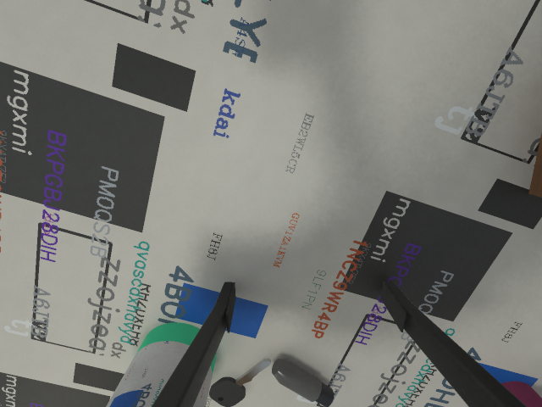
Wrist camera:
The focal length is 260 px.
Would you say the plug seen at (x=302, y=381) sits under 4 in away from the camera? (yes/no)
No.
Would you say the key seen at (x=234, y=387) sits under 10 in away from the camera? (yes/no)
Yes.
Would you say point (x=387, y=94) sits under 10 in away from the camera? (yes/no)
Yes.
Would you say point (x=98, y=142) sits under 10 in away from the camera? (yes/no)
Yes.
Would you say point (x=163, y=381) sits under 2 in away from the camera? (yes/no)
No.
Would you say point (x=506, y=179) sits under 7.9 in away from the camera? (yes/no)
Yes.
